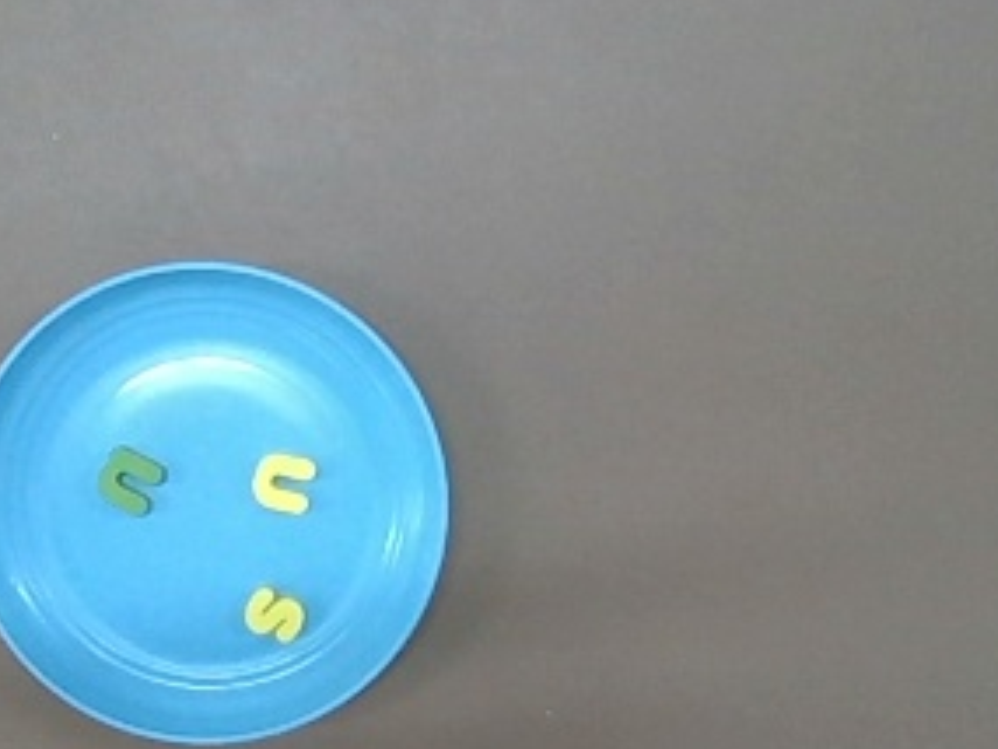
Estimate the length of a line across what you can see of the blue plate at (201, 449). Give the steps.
True size ≈ 19.6 cm
Edge pixels: (204, 264), (204, 743)
Size in pixels = 743 - 264 = 479 px
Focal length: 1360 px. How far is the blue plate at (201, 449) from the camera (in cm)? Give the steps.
Depth = focal length * true size / size in pixels = 1360 * 19.6 / 479 = 55.6 cm
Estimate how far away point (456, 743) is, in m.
0.59
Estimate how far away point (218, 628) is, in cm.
57.4
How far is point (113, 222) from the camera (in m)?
0.56
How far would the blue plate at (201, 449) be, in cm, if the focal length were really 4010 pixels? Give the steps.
Depth = focal length * true size / size in pixels = 4010 * 19.6 / 479 = 164.1 cm
